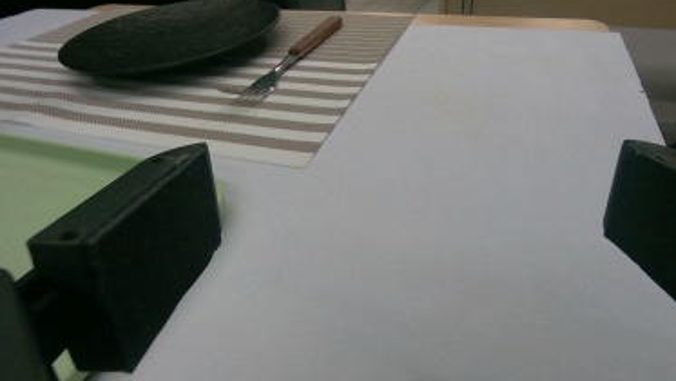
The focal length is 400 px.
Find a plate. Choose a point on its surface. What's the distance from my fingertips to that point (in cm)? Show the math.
Where the fingertips would meet: at (414, 186), depth ≈ 11.2 cm
Plate: at (171, 31), depth ≈ 43.3 cm
Ahead = object depth - fingertip depth = 43.3 - 11.2 = 32.1 cm
Right of the fingertips ≈ -24.3 cm
Down from the fingertips ≈ -15.2 cm
Straight-line distance = sqrt(ahead^2 + right^2 + down^2) = sqrt(32.1^2 + (-24.3)^2 + (-15.2)^2) = 43.0 cm
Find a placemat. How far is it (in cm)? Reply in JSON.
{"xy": [182, 117], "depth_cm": 29.7}
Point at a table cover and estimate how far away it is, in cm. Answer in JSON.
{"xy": [481, 171], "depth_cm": 22.2}
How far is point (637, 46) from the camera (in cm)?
203.2
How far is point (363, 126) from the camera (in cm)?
27.0
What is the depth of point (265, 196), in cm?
21.9
